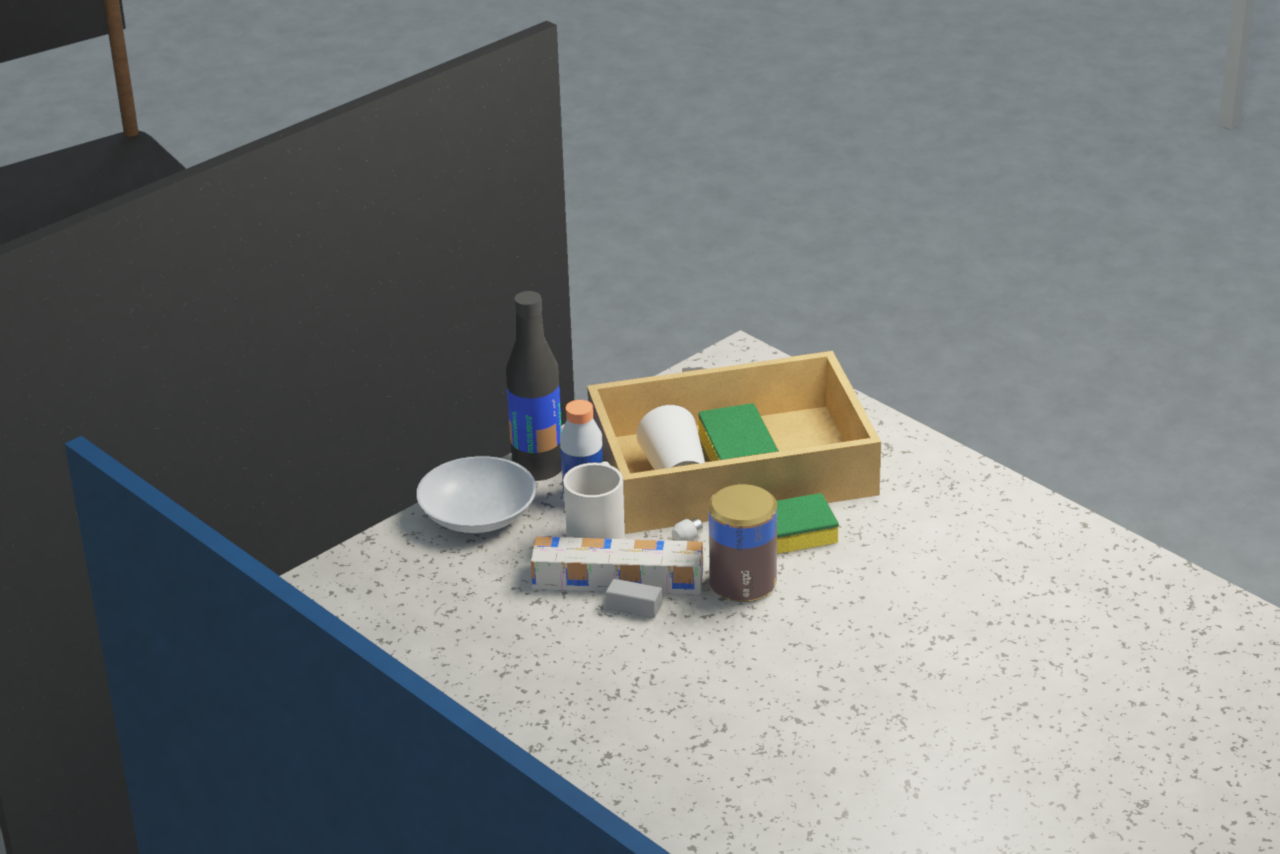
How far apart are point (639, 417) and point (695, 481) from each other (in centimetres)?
19.4

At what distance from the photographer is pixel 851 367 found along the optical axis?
4876mm

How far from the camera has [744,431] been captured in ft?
9.78

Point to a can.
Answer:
(742, 543)

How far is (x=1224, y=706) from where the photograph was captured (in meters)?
2.61

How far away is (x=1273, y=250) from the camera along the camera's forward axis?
5204mm

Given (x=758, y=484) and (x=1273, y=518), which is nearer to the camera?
(x=758, y=484)

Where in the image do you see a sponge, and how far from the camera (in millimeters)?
(805, 523), 2845 millimeters

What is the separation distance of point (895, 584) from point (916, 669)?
0.484 ft

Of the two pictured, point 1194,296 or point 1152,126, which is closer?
point 1194,296

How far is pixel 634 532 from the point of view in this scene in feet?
9.47

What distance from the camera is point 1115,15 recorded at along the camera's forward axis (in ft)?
20.20

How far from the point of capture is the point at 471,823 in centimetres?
224.0

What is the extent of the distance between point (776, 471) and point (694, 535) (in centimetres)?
12.0

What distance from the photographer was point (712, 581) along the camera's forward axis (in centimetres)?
278.3

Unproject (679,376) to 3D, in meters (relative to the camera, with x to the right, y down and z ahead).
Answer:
(0.047, -0.060, 3.018)

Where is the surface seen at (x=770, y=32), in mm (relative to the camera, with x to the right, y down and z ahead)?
(314, -948, 6128)

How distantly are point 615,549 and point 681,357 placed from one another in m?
2.15

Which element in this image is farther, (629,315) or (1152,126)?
(1152,126)
